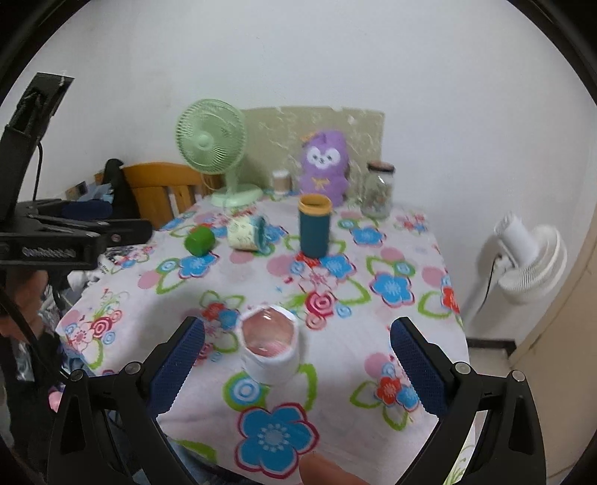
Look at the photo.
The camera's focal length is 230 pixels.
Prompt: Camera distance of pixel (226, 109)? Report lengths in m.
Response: 0.471

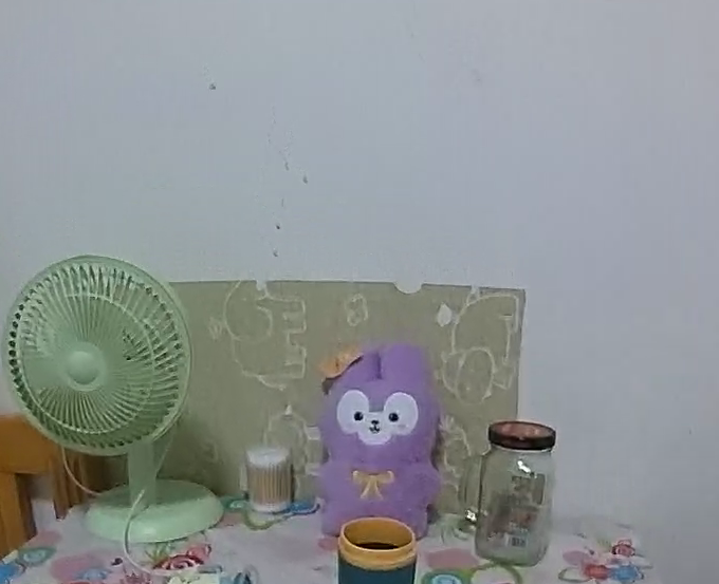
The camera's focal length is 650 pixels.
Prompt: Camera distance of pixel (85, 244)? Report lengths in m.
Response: 0.852

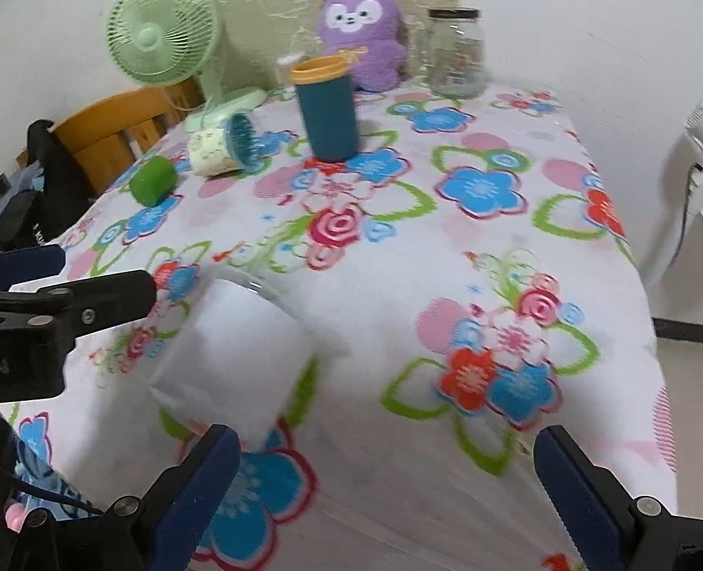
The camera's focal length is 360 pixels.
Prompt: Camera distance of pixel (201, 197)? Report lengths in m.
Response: 0.388

